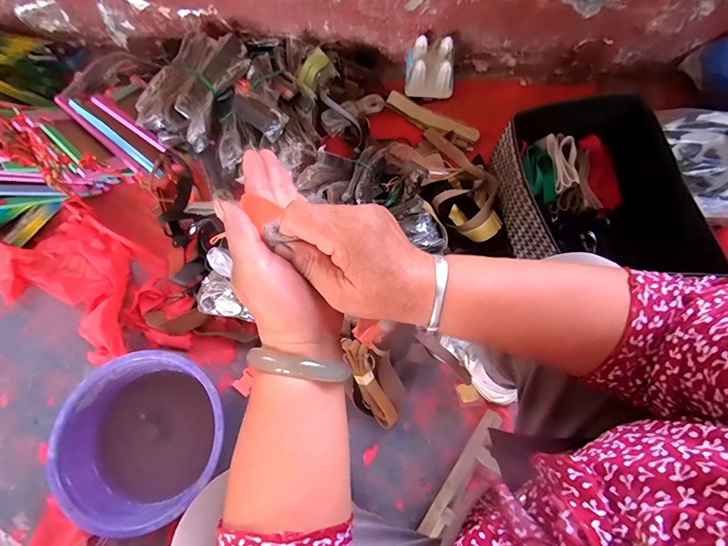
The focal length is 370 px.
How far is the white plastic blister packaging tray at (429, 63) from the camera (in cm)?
94.6
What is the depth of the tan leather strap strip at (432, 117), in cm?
96.3
